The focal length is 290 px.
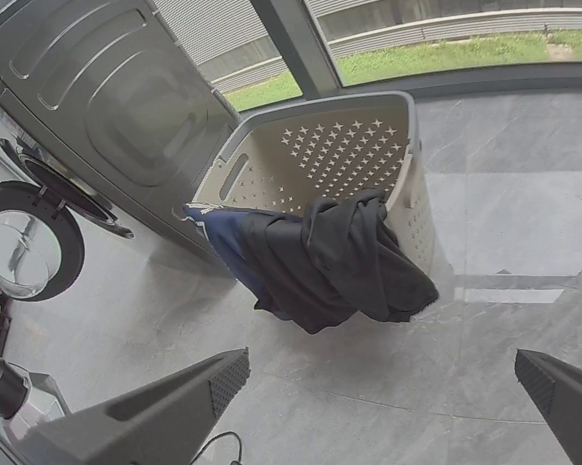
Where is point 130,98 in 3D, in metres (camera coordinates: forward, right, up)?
(0.573, -0.363, 0.275)

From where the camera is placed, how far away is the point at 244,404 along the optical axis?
2.202 feet

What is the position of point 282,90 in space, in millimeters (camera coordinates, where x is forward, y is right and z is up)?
(1173, -59, 604)

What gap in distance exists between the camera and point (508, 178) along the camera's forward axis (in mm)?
569

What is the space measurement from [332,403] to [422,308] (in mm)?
325

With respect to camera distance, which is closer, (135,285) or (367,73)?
(367,73)

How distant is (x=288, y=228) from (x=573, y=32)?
104.1 centimetres

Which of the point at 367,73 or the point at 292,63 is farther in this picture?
the point at 367,73

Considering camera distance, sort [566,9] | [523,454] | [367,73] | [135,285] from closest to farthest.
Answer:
[523,454]
[566,9]
[367,73]
[135,285]

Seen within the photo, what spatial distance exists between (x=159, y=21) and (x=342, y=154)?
1.817 ft

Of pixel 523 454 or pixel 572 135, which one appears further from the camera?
pixel 572 135

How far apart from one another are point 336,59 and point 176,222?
792 mm

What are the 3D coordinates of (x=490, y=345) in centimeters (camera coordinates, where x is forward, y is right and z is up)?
(44.1, 36.4, -22.9)

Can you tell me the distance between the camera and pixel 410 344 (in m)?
0.53

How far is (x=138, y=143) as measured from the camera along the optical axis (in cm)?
60.5

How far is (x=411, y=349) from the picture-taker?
1.726 feet

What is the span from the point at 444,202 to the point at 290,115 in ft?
1.39

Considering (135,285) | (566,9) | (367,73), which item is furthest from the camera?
(135,285)

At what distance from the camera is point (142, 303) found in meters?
1.10

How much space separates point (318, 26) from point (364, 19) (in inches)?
6.57

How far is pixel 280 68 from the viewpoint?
3.506ft

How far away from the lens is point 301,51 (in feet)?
2.72

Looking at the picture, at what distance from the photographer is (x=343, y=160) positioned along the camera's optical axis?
60.1cm
